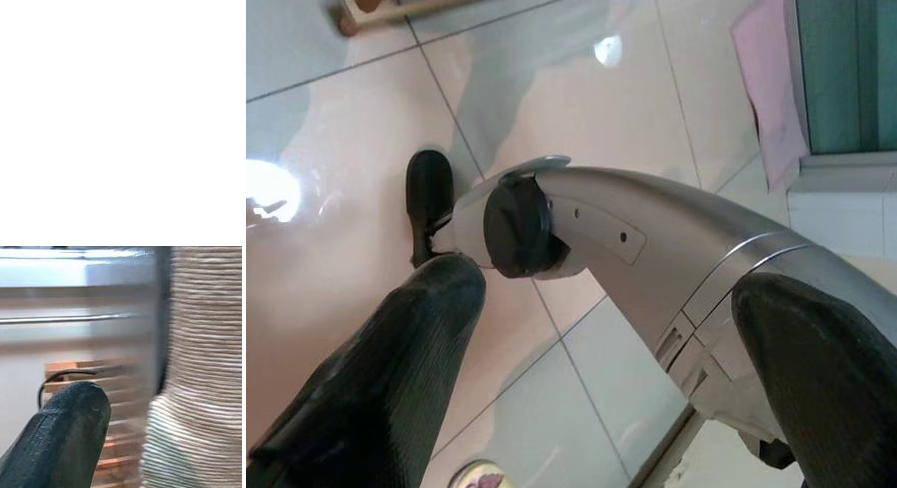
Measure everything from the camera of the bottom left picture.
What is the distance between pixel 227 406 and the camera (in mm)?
108

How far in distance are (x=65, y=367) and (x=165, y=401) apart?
0.452 m

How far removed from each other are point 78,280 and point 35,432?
48.1 centimetres

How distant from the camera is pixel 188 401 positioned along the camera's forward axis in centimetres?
11.5

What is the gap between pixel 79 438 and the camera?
7.8cm

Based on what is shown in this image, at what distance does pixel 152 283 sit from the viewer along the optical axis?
130 millimetres

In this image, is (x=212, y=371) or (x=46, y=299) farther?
(x=46, y=299)

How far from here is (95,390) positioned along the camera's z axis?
0.329 feet

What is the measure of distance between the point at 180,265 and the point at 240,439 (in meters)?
0.060

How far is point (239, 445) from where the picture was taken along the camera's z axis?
0.362 ft

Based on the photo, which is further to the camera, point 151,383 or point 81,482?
point 151,383

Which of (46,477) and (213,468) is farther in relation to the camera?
(213,468)

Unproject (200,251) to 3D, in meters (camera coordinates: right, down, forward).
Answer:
(0.023, -0.033, 0.096)

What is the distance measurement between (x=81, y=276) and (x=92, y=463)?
1.524 feet

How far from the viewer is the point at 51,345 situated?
570 mm

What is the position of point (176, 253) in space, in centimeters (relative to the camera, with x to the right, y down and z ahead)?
(1.7, -3.5, 10.3)

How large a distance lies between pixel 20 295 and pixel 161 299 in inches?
17.92

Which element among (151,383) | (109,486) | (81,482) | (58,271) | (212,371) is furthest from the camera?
(58,271)

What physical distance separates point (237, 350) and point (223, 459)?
39 millimetres

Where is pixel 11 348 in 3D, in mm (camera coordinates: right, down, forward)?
(-169, -29, 564)

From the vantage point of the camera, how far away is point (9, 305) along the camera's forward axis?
0.540 meters

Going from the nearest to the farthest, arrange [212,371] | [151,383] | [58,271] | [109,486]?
[212,371] < [151,383] < [109,486] < [58,271]

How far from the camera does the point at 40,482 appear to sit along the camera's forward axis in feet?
0.198
